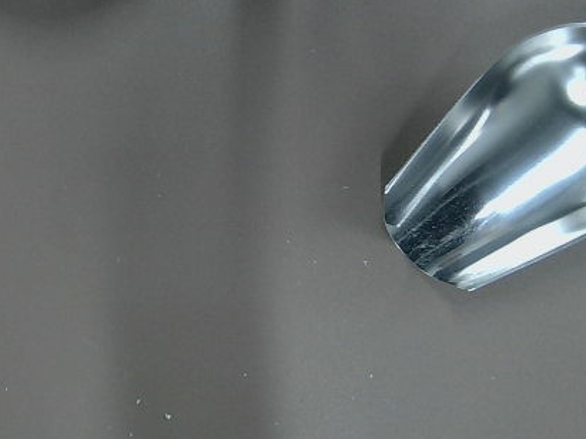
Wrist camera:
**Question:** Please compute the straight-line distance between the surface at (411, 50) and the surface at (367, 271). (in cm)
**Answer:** 12.3 cm

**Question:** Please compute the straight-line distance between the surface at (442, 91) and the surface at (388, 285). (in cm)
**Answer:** 10.9 cm

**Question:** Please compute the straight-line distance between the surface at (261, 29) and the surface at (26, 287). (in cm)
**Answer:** 20.2 cm

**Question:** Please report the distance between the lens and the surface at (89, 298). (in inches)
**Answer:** 14.8 in

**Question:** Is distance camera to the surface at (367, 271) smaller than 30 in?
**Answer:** yes

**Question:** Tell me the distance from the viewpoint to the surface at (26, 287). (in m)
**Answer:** 0.377 m

